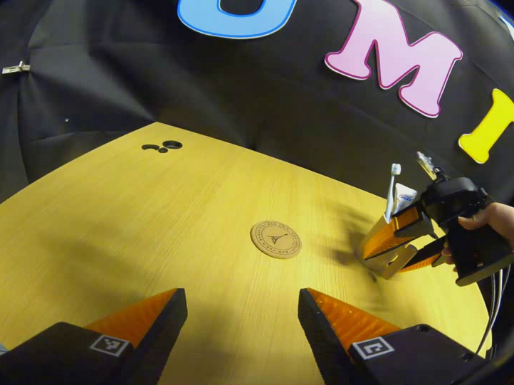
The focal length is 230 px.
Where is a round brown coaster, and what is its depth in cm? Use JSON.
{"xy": [276, 240], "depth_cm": 36.6}
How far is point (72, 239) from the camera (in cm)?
24.1
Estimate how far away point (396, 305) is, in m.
0.279
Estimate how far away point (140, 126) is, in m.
0.652
